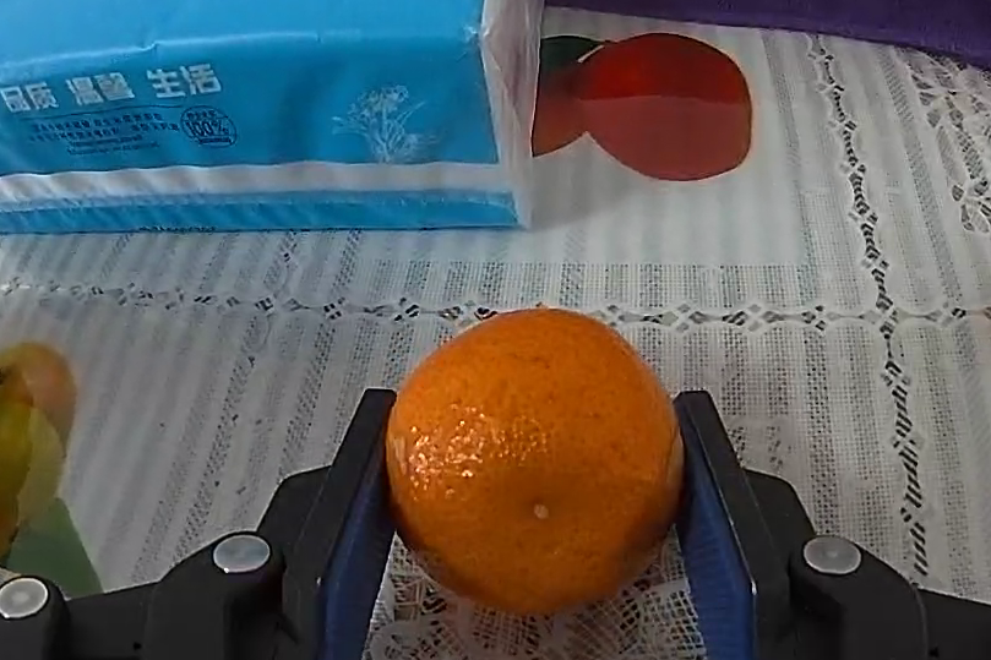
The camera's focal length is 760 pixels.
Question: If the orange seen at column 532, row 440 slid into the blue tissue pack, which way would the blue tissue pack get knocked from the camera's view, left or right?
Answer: Left.

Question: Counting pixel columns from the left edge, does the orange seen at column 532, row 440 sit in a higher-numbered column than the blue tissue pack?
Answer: Yes.

